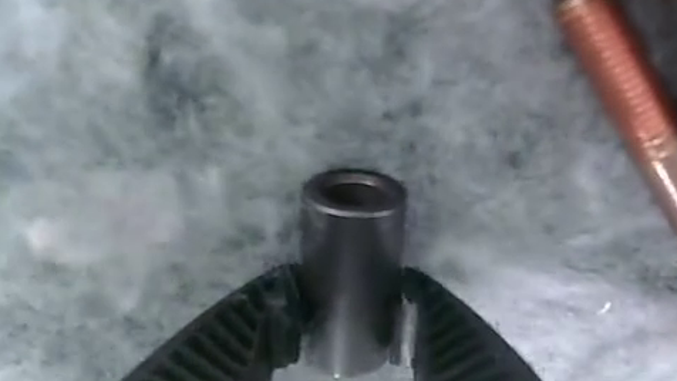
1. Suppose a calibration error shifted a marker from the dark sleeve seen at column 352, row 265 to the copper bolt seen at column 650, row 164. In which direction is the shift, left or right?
Right
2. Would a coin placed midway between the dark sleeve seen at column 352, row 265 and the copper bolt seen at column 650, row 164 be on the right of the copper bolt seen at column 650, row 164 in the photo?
No
